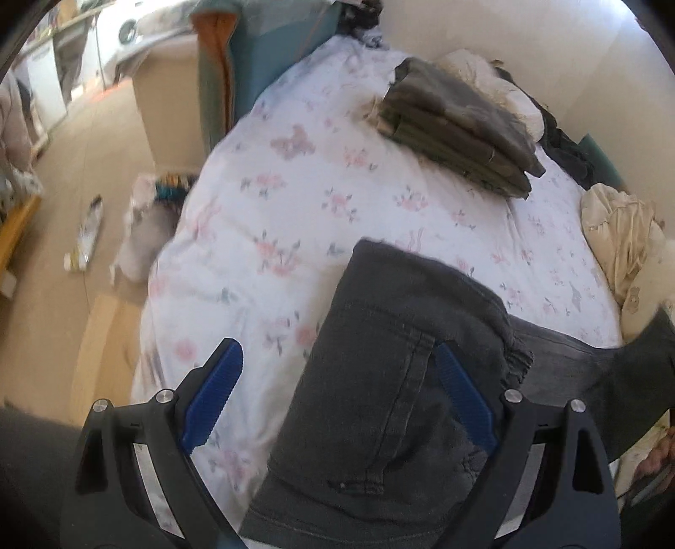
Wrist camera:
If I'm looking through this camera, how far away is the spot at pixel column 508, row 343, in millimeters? 188 millimeters
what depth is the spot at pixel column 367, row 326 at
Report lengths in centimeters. 19.1 centimeters
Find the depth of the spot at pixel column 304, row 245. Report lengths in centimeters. 26.8 centimeters
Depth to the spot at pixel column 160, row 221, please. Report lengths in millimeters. 583 millimeters
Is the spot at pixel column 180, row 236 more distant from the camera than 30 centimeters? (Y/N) N
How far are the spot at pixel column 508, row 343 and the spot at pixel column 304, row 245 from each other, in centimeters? 22.1 centimeters
